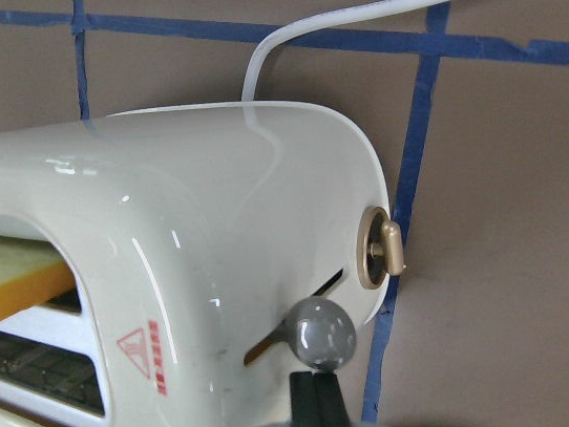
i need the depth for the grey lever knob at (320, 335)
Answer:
About 6.1 inches.
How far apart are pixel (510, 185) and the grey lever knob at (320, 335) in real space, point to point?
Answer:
About 5.4 inches.
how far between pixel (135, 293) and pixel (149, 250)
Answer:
About 0.6 inches.
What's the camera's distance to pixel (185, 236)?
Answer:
About 5.6 inches.
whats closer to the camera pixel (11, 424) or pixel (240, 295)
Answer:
Pixel (240, 295).
